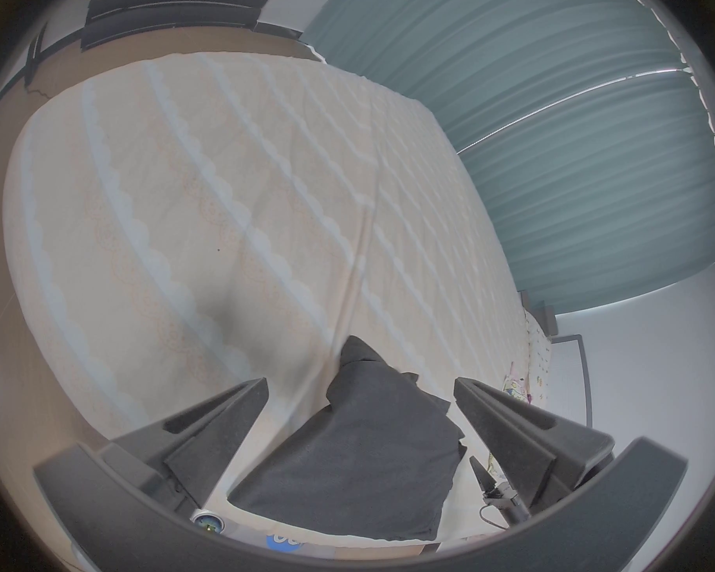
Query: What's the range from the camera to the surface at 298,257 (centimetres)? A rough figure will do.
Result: 18 cm
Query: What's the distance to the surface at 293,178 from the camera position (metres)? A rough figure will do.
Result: 0.19 m
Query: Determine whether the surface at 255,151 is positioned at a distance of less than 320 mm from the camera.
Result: yes
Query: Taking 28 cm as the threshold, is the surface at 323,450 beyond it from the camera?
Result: no
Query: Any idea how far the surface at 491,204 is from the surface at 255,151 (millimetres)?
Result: 1624 mm
